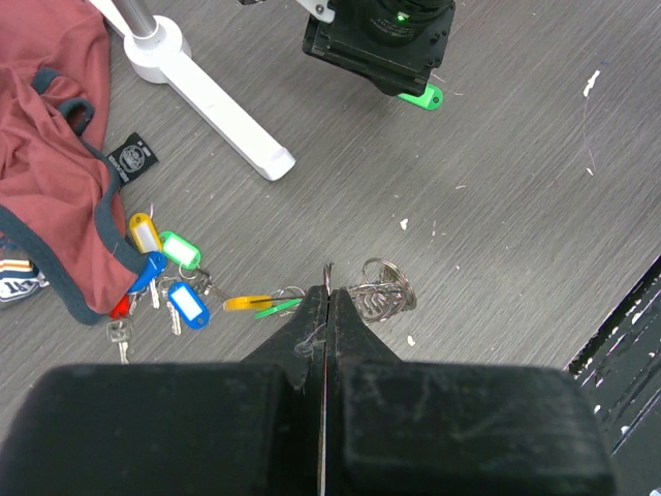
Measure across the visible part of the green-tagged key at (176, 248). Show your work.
True size ≈ 4.7 cm
Opposite edges: (159, 237), (199, 263)
Apparent size = sqrt((199 - 159)^2 + (263 - 237)^2) = 48 px
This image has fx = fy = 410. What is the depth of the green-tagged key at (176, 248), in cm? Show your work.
Depth = focal length * true size / apparent size = 410 * 4.7 / 48 = 40.1 cm
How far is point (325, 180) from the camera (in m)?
0.386
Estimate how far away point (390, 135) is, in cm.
39.2
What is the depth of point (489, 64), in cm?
40.1
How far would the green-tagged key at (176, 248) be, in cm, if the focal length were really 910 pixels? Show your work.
Depth = focal length * true size / apparent size = 910 * 4.7 / 48 = 89.1 cm
